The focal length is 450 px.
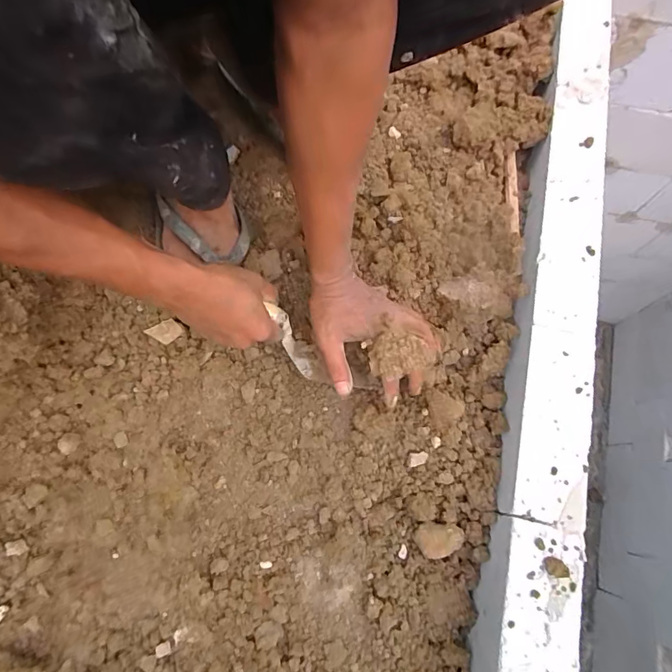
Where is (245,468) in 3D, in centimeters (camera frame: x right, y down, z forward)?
(-10.8, 15.8, 52.9)

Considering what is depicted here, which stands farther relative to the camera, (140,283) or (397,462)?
(397,462)

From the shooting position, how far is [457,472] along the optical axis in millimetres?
522

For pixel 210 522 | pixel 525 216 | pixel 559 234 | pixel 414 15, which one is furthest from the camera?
pixel 525 216

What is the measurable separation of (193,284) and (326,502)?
297mm

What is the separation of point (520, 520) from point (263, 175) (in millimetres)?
526

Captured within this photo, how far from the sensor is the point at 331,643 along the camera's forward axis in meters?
0.478

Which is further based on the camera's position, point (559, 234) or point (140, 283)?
point (559, 234)

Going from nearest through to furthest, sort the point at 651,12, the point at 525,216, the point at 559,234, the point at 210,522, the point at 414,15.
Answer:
the point at 414,15
the point at 210,522
the point at 559,234
the point at 525,216
the point at 651,12

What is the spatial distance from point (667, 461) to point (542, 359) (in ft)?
4.821

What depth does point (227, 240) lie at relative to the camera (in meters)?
0.541

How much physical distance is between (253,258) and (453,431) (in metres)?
0.318

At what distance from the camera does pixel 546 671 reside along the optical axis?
424 millimetres

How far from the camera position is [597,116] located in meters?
0.631

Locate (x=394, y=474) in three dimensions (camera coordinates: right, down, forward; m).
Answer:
(0.069, 0.167, 0.539)

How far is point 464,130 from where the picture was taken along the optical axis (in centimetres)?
61.3

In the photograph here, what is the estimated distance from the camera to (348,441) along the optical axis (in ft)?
1.764

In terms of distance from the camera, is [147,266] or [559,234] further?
[559,234]

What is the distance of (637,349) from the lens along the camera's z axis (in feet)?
6.008

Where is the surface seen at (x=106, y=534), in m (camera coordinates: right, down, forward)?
(-0.247, 0.214, 0.477)

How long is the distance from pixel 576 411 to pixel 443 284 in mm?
211

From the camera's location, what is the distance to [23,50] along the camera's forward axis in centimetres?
15.7

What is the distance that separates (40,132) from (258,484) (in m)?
0.433
